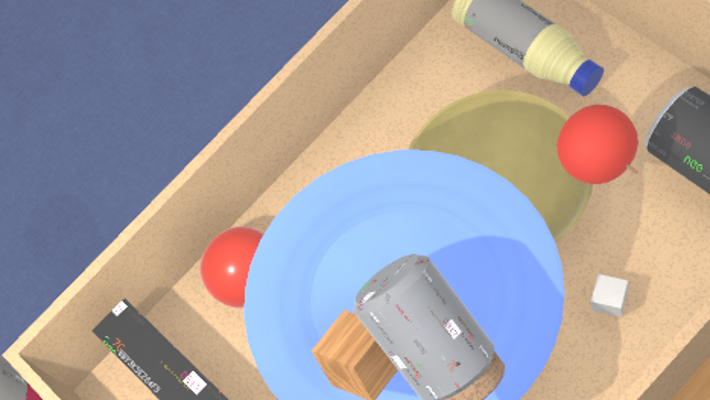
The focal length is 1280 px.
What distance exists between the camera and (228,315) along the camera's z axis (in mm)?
1137

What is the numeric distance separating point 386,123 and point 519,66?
131 mm

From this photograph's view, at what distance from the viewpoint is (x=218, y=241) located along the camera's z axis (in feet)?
3.588

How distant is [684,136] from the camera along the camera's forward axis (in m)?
1.055

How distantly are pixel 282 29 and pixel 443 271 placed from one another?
50.12 inches

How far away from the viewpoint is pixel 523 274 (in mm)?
1027

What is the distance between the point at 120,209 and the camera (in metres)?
2.156

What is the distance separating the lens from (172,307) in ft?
3.775

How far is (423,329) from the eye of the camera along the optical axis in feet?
3.027

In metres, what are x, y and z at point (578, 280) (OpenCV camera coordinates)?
(0.187, 0.068, 1.089)

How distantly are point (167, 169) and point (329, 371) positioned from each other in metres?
1.221

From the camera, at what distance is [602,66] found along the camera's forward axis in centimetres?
116.3

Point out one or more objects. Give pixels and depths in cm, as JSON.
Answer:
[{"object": "block", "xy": [610, 295], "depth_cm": 105.3}, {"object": "bottle", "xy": [525, 35], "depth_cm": 113.7}]

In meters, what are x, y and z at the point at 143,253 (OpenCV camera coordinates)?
(-0.181, 0.046, 1.084)
